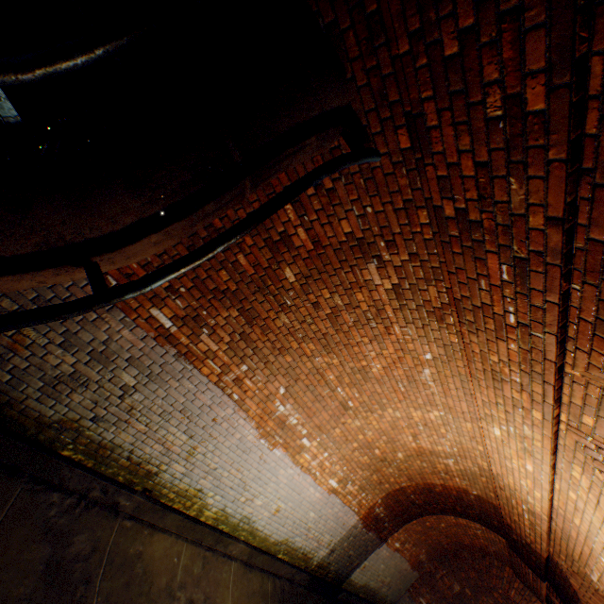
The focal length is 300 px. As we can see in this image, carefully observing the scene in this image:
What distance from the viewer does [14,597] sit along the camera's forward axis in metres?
2.63

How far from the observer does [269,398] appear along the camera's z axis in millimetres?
4527

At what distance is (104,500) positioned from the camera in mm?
3717

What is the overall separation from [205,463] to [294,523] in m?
2.94

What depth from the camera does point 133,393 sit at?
353 centimetres

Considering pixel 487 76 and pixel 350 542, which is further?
pixel 350 542

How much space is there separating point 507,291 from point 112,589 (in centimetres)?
502

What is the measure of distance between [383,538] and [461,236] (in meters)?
9.44

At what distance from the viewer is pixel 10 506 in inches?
115

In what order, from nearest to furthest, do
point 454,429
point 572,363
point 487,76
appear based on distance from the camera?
point 487,76 < point 572,363 < point 454,429

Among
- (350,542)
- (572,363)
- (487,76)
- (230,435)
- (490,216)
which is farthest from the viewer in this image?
(350,542)

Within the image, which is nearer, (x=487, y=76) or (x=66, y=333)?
(x=487, y=76)

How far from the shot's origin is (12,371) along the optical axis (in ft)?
9.48

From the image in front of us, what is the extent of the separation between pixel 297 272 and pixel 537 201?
2.29 meters

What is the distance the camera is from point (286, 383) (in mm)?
4527

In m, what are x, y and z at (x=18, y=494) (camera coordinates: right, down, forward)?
(-2.82, 1.91, 3.00)

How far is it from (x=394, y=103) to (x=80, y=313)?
7.61ft

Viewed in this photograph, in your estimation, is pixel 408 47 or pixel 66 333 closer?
pixel 408 47

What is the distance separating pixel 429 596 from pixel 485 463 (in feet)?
30.8

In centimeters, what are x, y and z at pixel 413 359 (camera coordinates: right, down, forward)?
(150, 77, 405)

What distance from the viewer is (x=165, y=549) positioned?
4168 mm

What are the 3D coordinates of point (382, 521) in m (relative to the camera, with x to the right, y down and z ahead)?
(2.12, 5.76, 7.93)

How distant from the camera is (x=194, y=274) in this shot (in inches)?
130
